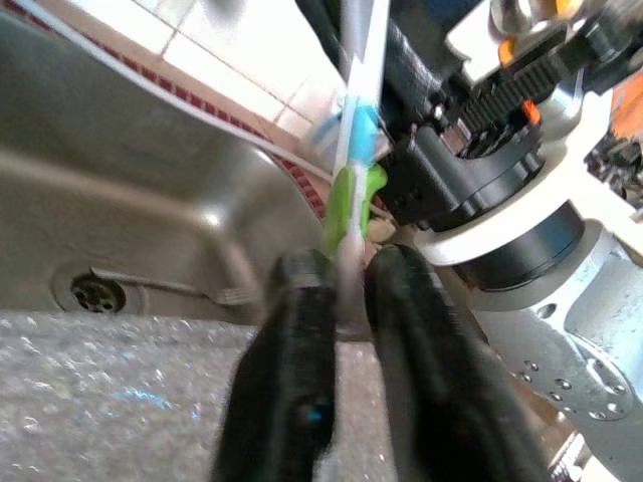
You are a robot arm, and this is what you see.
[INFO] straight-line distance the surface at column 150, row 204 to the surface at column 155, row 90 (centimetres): 14
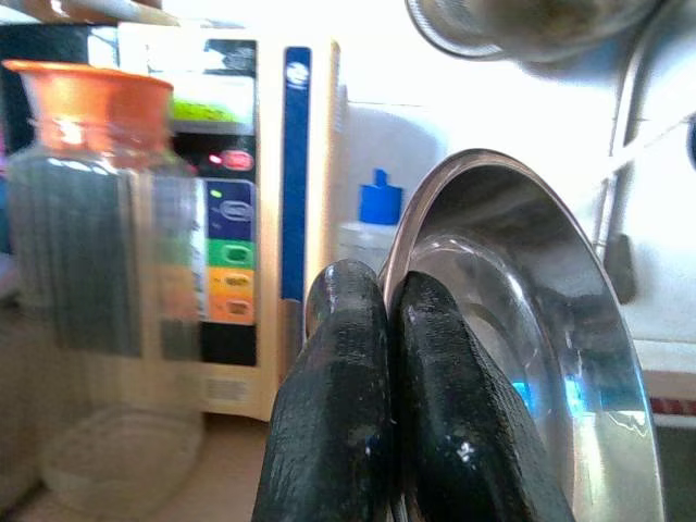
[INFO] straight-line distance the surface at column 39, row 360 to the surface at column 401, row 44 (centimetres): 39
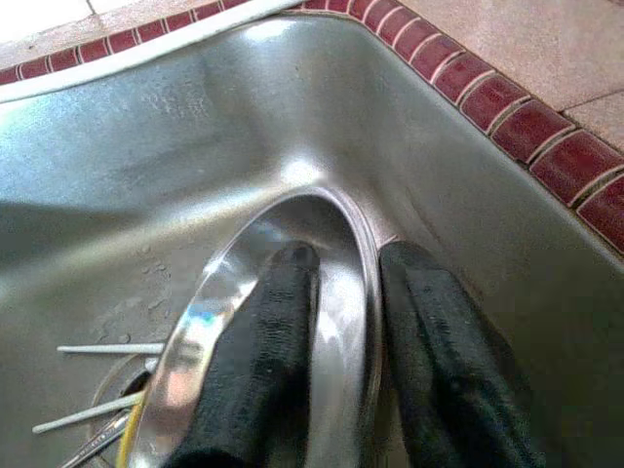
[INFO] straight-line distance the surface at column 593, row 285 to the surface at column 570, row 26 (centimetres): 10
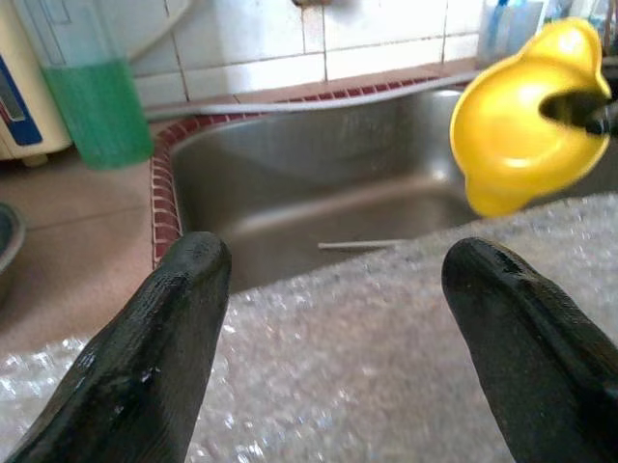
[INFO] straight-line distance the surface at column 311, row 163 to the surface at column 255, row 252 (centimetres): 13
